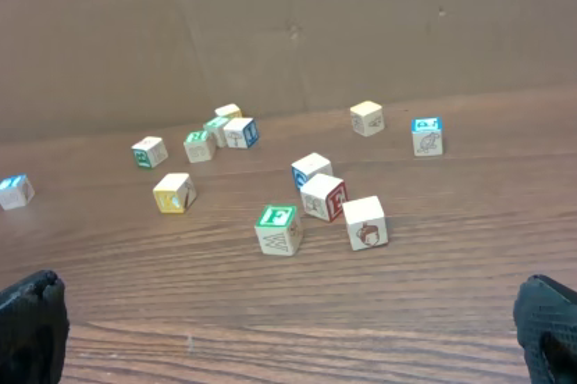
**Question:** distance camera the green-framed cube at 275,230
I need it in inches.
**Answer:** I'd say 14.9 in.

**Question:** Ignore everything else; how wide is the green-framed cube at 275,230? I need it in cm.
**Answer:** Looks like 3.9 cm.

